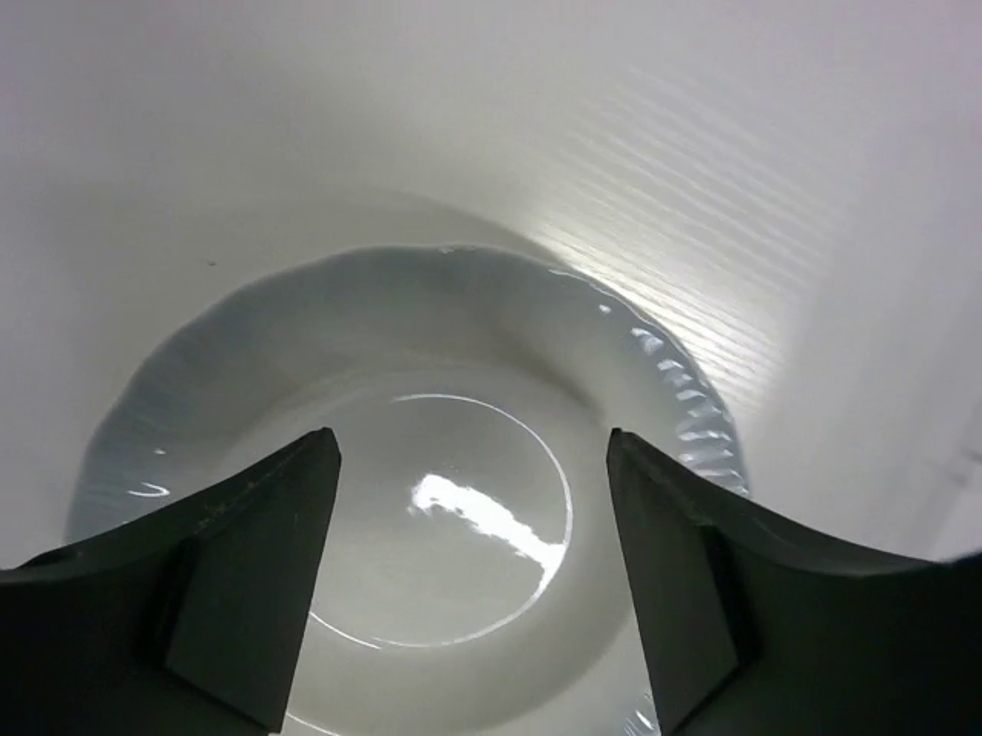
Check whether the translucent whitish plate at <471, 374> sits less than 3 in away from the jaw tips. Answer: Yes
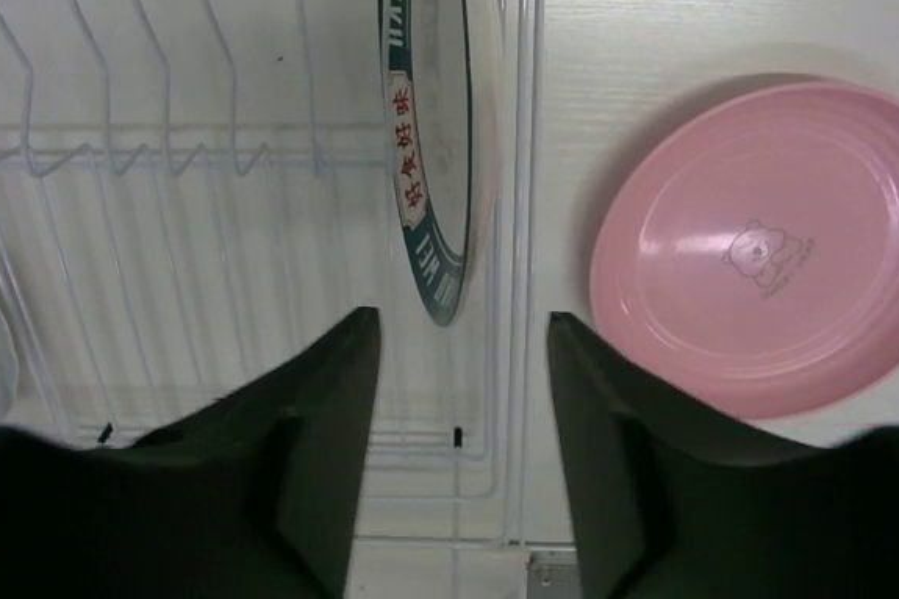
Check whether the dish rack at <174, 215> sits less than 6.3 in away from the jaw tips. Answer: No
